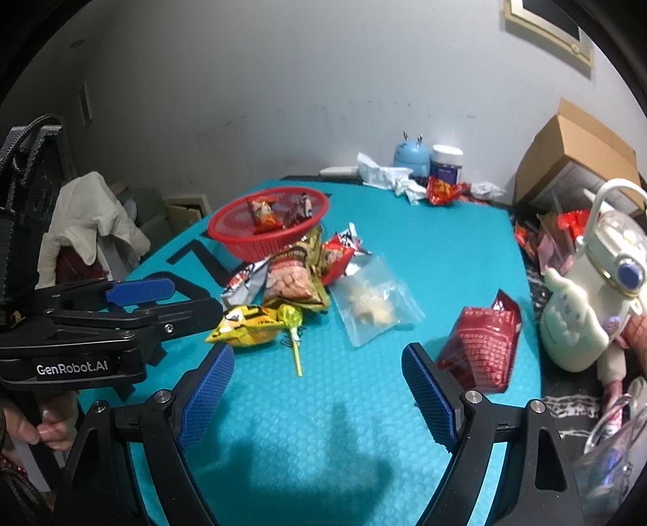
Q: What distance separates the spot at pixel [419, 340] from the spot at pixel [330, 178]? In cm, please. Round it. Answer in a sentence.
A: The distance of the spot at pixel [419, 340] from the spot at pixel [330, 178] is about 46cm.
Q: Relative to the camera, is the spot at pixel [330, 178] nearer than the spot at pixel [203, 222]? Write 1 for yes and 0 for no.
A: 0
Q: Depth to the spot at pixel [209, 179], please. In cm, please. Round it. Answer in a sentence.
A: In camera coordinates, the spot at pixel [209, 179] has a depth of 85cm.
Q: distance the spot at pixel [271, 236] and the spot at pixel [203, 222]
In cm, please. Round it. Answer in a sentence.
A: In the real scene, the spot at pixel [271, 236] and the spot at pixel [203, 222] are separated by 27cm, point to point.
Q: How far is the spot at pixel [256, 309] from the spot at pixel [209, 179]? In cm, please. Round it. Answer in a sentence.
A: The Euclidean distance from the spot at pixel [256, 309] to the spot at pixel [209, 179] measures 83cm.
